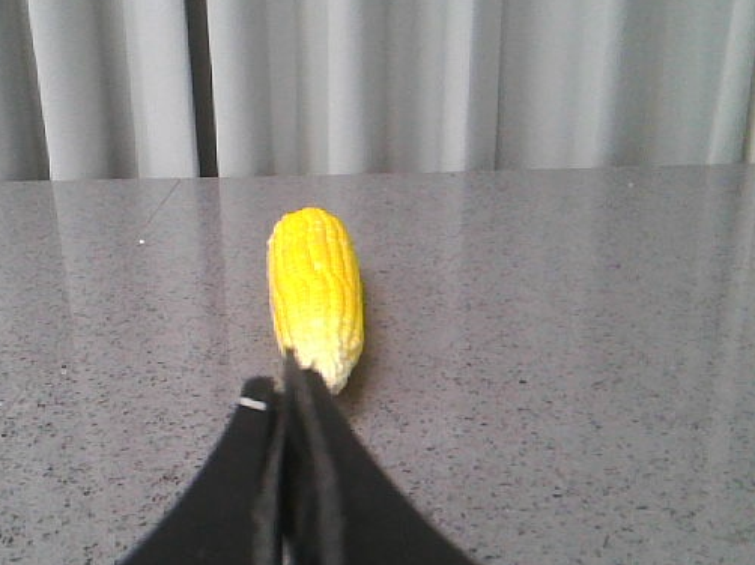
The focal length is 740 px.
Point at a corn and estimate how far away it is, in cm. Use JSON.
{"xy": [313, 263], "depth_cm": 38.0}
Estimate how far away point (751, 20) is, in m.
0.68
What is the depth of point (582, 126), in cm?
73.0
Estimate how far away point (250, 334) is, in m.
0.40
